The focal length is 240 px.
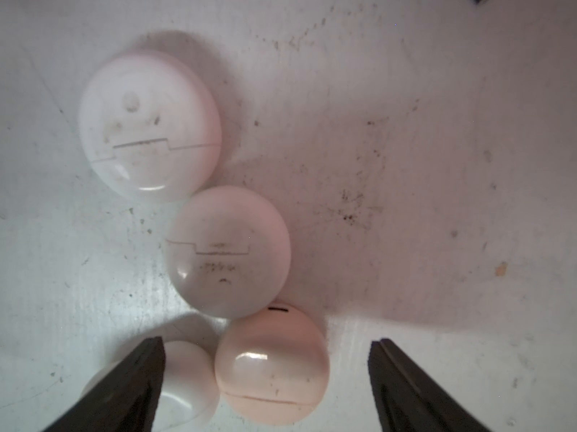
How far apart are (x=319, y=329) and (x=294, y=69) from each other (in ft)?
0.347

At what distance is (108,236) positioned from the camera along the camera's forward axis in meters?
0.104

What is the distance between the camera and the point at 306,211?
0.105 m

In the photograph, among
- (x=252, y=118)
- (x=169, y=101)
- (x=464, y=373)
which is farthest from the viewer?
(x=464, y=373)

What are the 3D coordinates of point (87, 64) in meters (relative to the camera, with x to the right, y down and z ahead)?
(-0.079, -0.056, 0.089)

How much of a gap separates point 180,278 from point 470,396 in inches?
5.77

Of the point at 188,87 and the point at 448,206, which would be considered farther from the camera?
the point at 448,206

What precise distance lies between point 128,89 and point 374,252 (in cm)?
10.9

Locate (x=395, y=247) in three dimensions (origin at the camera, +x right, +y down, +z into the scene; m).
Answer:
(0.046, 0.013, 0.109)

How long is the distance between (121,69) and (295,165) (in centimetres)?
6.7

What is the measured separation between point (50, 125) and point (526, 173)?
0.638 feet

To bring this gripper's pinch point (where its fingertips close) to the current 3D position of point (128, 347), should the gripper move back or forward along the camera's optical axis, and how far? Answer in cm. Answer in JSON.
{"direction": "forward", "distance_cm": 2.2}

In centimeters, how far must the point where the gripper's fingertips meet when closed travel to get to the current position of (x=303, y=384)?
1.8

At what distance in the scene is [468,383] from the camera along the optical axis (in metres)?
0.123

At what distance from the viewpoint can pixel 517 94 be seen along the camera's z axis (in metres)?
0.097

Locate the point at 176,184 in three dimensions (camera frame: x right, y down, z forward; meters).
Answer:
(-0.040, -0.010, 0.083)

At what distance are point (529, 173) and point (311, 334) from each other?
106mm

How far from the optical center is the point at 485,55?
0.309ft

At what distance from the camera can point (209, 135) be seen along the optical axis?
8.2 centimetres

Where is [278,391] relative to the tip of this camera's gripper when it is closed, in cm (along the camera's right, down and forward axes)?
(0.2, 1.6, 0.3)

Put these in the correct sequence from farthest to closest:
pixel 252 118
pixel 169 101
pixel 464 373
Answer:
pixel 464 373 > pixel 252 118 > pixel 169 101

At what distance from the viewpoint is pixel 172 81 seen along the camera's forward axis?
0.075 m

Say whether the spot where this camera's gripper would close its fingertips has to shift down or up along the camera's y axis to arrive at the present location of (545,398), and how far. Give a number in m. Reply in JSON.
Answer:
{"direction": "down", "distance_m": 0.031}

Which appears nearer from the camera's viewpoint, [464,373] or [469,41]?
[469,41]

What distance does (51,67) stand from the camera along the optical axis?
89 mm

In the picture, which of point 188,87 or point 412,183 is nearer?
point 188,87

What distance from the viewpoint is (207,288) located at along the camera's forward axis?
0.089 meters
